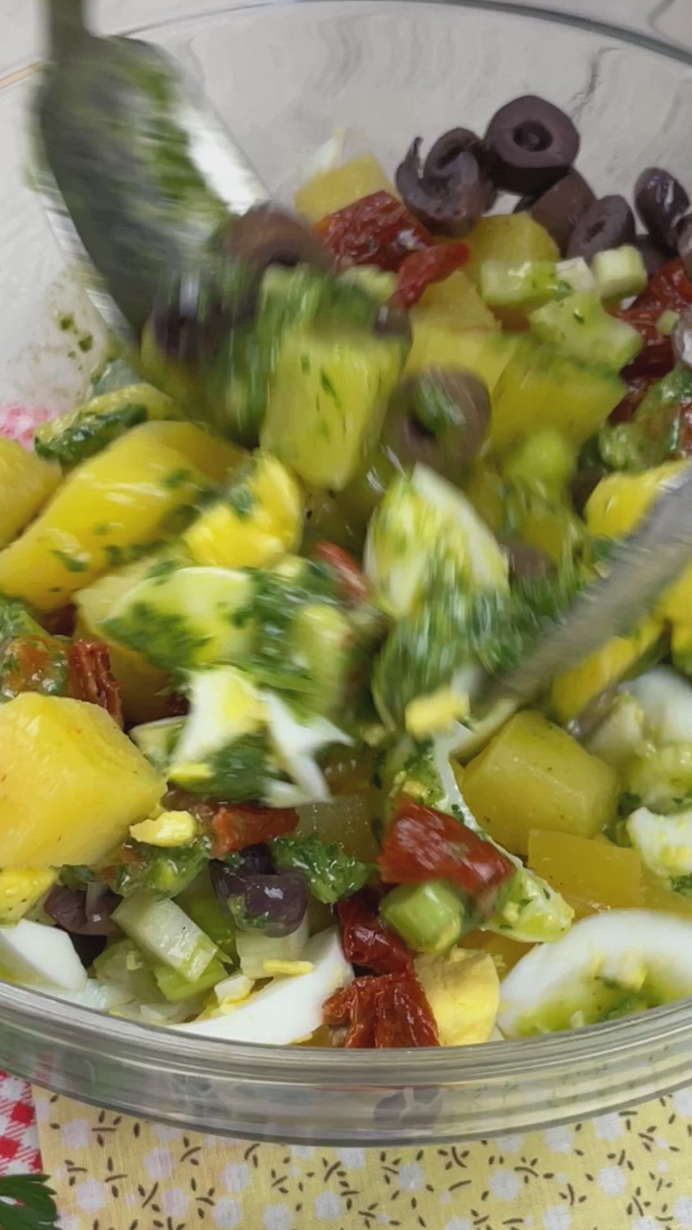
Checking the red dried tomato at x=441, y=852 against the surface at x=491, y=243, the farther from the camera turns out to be the surface at x=491, y=243.
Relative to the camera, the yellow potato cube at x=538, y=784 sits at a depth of twenty-nine centimetres.
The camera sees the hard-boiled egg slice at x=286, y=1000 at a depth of twenty-eight centimetres.
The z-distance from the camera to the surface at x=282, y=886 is twenty-eight centimetres.
